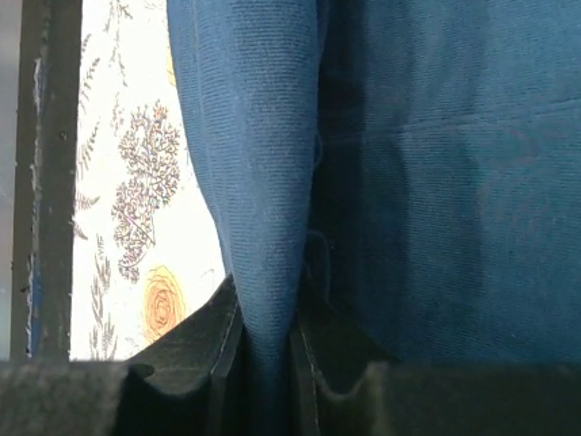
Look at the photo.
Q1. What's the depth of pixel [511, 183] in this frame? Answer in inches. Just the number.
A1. 4.2

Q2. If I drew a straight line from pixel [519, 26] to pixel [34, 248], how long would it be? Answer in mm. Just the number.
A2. 342

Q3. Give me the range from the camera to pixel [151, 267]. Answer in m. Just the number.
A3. 0.230

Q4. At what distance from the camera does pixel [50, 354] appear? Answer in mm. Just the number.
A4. 339

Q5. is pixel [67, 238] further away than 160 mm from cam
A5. Yes

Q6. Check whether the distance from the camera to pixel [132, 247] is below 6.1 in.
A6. No

